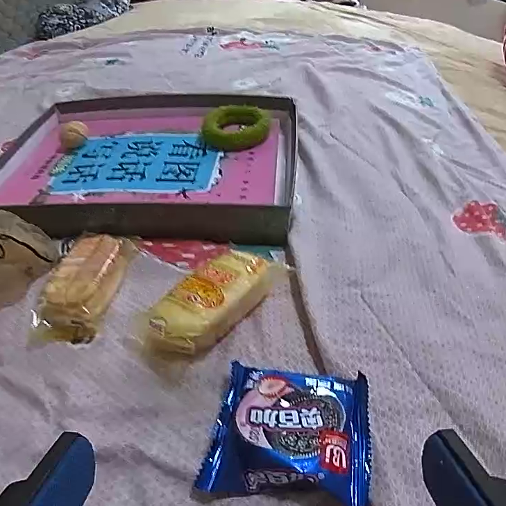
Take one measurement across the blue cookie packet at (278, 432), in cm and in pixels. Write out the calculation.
Physical span ~ 7.4 cm
Edges: (214, 425), (370, 443)
Span in pixels = sqrt((370 - 214)**2 + (443 - 425)**2) = 157 px
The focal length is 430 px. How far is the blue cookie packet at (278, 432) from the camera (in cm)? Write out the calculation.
Distance from the camera = focal length * physical span / span in pixels = 430 * 7.4 / 157 = 20.3 cm
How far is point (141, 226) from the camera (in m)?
0.32
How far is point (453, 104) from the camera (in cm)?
53.2
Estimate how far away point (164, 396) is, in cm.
21.9
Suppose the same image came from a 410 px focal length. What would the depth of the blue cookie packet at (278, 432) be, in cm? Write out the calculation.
Distance from the camera = focal length * physical span / span in pixels = 410 * 7.4 / 157 = 19.3 cm
